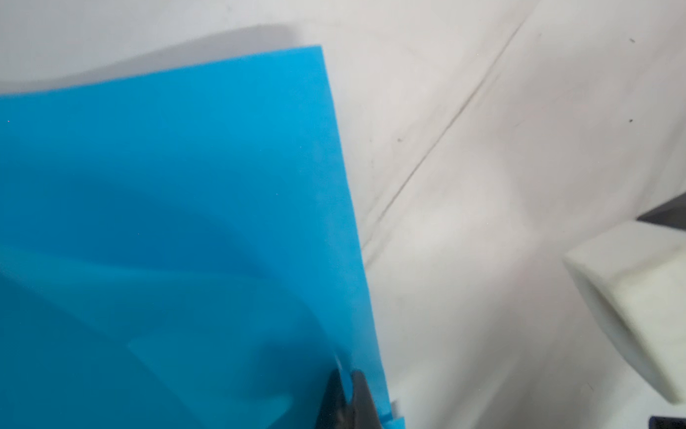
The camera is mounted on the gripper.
Report the depth value at the spot at pixel (64, 137).
Answer: 6.4 cm
Report the depth value at the spot at pixel (9, 123).
Answer: 6.1 cm
Report the depth value at the spot at pixel (242, 85).
Answer: 7.6 cm
Report the depth value at the spot at pixel (682, 278).
Answer: 6.2 cm
